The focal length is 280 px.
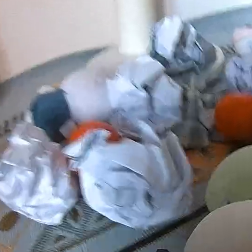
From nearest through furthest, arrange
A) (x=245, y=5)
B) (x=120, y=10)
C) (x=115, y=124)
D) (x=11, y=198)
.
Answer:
(x=11, y=198), (x=115, y=124), (x=120, y=10), (x=245, y=5)

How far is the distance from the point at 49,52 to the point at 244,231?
1.140 ft

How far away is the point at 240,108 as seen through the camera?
0.580 feet

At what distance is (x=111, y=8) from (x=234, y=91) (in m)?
0.22

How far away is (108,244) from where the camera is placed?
0.15 metres

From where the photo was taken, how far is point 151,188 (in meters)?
0.13

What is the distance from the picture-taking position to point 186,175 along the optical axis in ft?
0.44

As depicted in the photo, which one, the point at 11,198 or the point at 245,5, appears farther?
the point at 245,5

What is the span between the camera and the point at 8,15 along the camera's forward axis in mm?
324

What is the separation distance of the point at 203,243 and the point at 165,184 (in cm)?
4.1

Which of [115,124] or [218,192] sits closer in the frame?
[218,192]

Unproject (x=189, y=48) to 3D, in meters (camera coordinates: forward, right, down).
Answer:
(0.231, 0.050, -0.067)

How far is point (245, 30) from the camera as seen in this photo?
329 millimetres

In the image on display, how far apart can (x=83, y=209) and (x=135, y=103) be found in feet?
0.26

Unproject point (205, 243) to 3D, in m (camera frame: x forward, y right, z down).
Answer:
(0.089, 0.027, 0.040)

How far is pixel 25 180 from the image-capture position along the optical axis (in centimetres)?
15.6

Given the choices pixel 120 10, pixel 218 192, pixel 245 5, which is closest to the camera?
pixel 218 192

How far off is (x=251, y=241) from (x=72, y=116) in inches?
6.91

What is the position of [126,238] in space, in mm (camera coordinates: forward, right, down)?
(150, -2, 61)

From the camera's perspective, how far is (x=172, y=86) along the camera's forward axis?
0.666 ft

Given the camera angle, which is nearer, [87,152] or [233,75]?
[87,152]

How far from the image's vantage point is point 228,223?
89 mm

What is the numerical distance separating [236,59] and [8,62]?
0.28 meters
